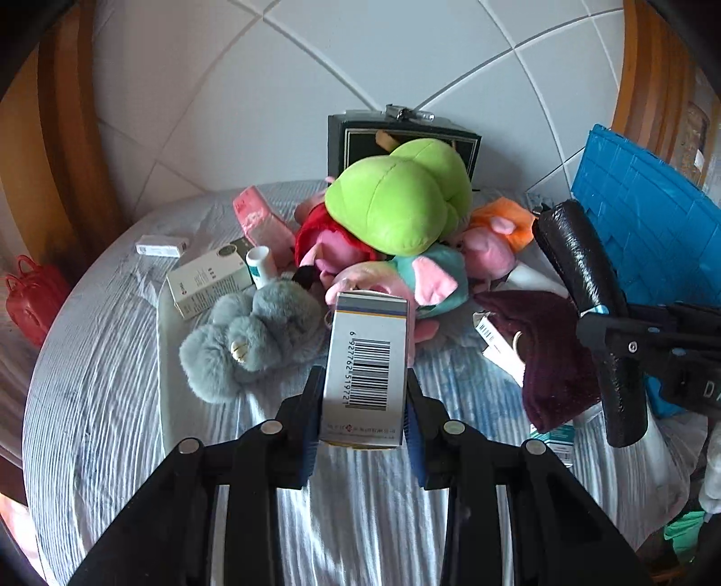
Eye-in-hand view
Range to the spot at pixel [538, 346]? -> 20.2 centimeters
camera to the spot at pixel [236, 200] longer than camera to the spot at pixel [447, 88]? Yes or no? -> no
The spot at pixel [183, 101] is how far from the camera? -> 39.0 centimeters
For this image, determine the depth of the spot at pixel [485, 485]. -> 5.2 centimeters
